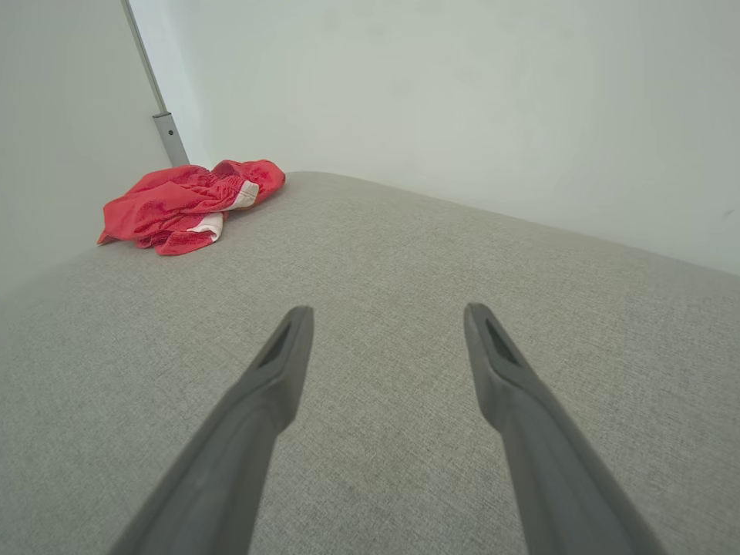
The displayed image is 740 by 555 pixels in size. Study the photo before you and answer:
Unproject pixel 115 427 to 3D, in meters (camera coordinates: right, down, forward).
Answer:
(-0.155, 0.091, 0.233)

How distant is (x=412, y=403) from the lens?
0.659 feet

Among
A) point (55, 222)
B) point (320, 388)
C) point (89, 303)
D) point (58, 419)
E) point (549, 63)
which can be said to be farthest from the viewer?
point (55, 222)

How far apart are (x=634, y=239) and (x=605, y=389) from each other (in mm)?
362

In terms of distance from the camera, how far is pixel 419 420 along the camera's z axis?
0.192 m

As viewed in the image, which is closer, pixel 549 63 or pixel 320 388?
pixel 320 388

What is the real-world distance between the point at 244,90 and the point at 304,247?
0.673 m

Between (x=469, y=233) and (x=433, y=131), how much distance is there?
0.298 m

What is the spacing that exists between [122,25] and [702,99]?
1108 millimetres

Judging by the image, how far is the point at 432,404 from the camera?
19.9cm

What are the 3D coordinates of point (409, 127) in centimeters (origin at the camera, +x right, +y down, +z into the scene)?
(6.5, -24.1, 62.4)

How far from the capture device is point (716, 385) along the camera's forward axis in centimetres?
18.2

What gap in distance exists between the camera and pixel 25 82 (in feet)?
2.656

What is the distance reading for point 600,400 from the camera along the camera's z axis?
18.4 cm

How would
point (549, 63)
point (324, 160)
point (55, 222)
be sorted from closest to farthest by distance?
point (549, 63) < point (324, 160) < point (55, 222)

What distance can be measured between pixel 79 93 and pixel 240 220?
29.09 inches

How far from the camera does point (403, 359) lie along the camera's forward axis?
0.228 metres

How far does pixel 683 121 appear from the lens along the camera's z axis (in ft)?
1.246

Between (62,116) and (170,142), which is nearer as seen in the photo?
(62,116)

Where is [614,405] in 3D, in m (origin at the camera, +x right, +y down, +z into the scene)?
(0.127, 0.066, 0.181)

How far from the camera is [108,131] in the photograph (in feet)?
3.086

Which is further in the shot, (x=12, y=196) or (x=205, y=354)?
(x=12, y=196)

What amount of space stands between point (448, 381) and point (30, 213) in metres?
1.048
